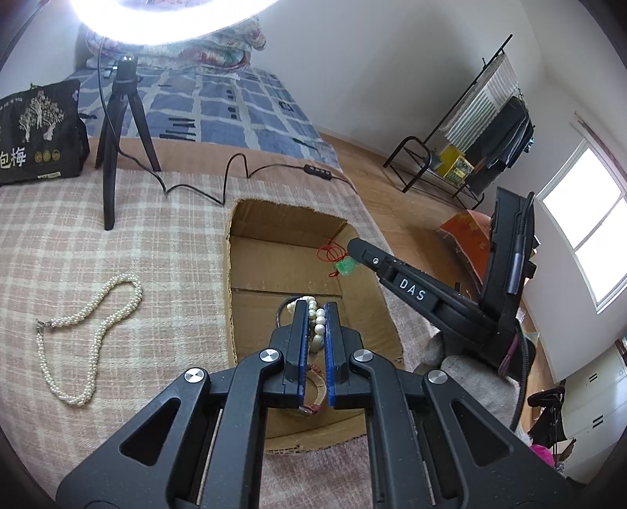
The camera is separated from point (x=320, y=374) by 21.7 centimetres.
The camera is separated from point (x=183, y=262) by 24.8 centimetres.
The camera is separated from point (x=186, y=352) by 19.1 centimetres.
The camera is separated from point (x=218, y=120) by 51.4 centimetres.
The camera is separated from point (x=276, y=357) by 7.7 centimetres.
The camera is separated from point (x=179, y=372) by 17.6 centimetres.
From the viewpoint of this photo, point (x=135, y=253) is 21.8 centimetres away.
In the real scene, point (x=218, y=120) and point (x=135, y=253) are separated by 44.3 centimetres, point to point.
